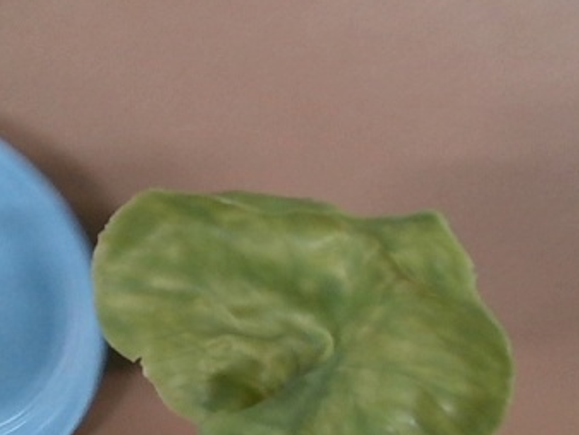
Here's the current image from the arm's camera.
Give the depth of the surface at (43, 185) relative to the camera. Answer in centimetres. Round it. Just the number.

30

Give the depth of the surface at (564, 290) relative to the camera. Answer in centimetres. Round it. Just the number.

33

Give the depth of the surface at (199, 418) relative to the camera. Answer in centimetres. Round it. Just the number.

13

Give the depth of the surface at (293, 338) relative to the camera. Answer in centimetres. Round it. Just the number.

14

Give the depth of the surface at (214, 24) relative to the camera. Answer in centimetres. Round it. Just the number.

30

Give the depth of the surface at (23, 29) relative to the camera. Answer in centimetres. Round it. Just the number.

30

